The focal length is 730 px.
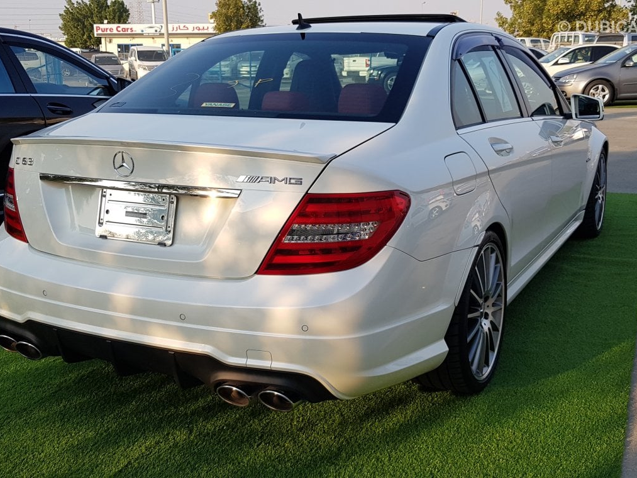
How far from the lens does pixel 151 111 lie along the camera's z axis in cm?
308

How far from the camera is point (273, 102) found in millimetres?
3001

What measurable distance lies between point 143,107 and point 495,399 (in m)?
1.97

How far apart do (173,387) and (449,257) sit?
4.66 feet

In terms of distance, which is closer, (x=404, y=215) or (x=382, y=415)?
(x=404, y=215)

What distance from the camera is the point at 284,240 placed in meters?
2.34

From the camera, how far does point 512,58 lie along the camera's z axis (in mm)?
4209

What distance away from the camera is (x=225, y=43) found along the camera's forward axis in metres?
3.68

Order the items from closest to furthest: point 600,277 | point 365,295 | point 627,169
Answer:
point 365,295, point 600,277, point 627,169

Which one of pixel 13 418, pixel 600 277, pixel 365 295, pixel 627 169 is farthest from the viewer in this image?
pixel 627 169

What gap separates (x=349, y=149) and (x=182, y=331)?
827 millimetres

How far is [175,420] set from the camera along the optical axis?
300cm

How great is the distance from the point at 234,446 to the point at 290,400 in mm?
511

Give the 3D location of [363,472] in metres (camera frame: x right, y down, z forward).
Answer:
(0.16, 0.84, 2.62)

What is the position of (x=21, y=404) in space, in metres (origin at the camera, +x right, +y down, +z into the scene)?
(-1.29, 0.71, 3.15)

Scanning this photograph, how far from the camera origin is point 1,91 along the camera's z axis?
18.2ft

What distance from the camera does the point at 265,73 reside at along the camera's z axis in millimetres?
3358

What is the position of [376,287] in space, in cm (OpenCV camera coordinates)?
(19, 16, 236)

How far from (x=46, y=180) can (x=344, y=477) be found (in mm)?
1562

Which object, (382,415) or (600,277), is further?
(600,277)

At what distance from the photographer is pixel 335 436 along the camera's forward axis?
288cm

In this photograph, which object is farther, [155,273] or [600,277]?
[600,277]

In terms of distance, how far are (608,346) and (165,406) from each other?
2.19 meters
